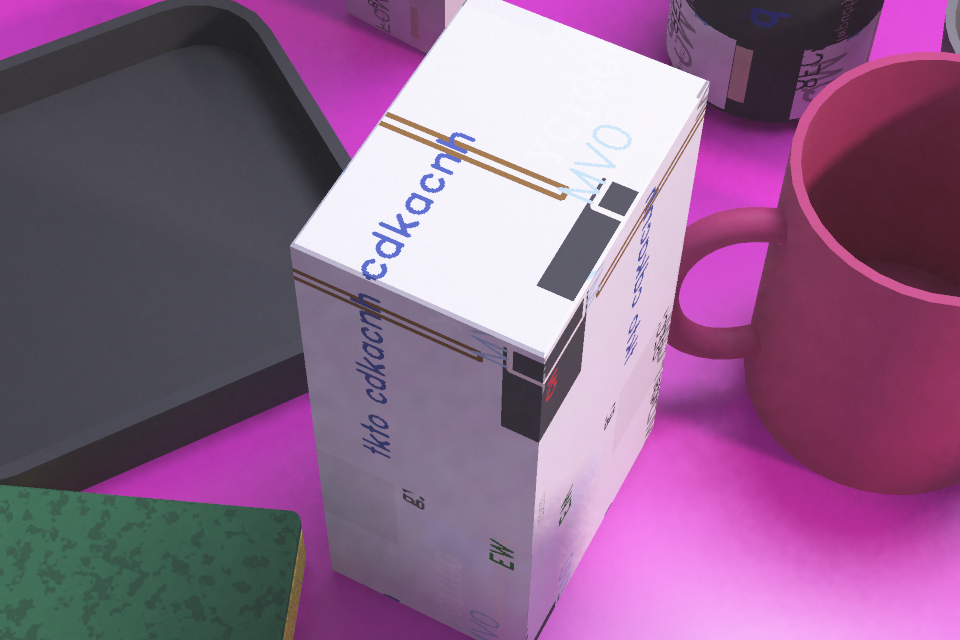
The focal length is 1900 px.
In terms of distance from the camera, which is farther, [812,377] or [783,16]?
[783,16]

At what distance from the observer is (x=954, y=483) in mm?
585

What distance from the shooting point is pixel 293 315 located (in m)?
0.62

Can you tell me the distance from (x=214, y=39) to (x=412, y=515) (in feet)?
0.78

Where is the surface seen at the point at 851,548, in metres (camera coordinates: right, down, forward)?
(0.113, 0.069, 0.574)

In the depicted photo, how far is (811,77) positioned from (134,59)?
0.24 m

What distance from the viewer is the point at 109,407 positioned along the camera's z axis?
1.956ft

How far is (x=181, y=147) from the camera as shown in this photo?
0.65m

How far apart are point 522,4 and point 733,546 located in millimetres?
229

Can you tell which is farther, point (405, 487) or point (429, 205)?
point (405, 487)

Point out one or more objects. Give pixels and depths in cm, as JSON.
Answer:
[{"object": "box", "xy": [495, 313], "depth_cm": 41.9}]

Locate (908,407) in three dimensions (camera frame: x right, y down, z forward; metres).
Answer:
(0.122, 0.025, 0.542)

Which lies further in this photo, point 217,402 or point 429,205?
point 217,402

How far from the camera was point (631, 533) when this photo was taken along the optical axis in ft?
1.89

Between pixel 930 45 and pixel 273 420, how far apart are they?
27.8 cm

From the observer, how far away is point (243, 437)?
1.949 feet

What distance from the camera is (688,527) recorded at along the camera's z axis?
578 mm

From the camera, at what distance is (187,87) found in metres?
0.67
